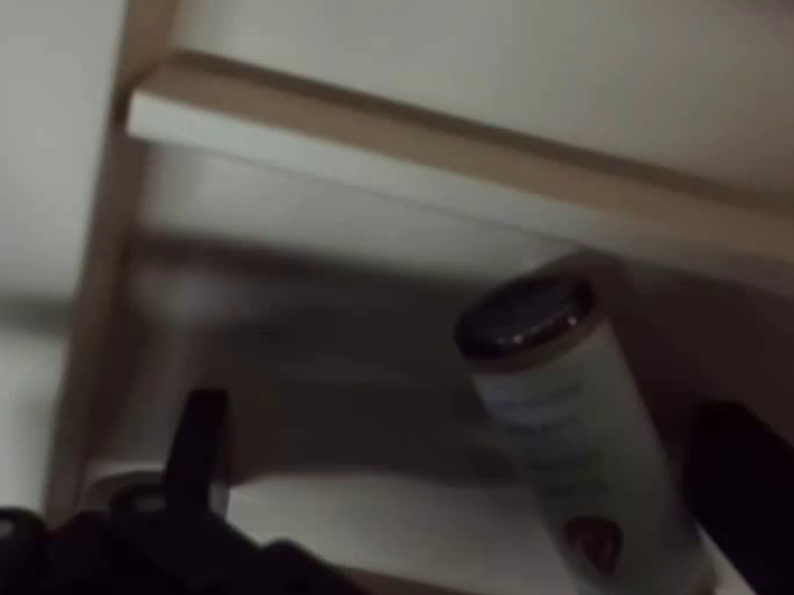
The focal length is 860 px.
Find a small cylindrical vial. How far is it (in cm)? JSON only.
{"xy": [533, 334], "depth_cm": 13.5}
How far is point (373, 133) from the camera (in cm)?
13.1
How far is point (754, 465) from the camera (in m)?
0.138
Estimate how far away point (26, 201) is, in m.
0.124
